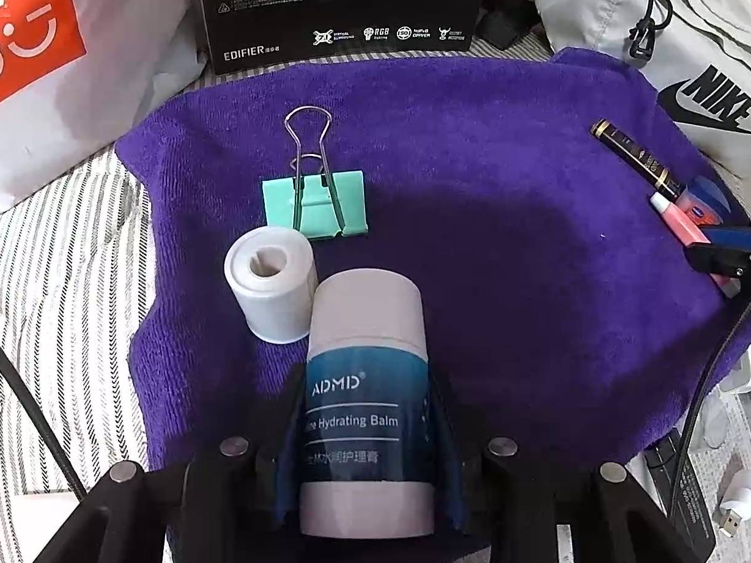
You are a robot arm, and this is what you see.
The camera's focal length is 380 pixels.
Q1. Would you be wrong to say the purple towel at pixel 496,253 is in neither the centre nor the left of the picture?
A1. No.

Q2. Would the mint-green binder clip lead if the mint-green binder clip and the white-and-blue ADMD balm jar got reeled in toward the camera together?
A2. No.

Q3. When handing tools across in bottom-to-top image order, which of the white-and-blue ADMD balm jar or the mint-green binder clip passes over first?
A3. The white-and-blue ADMD balm jar.

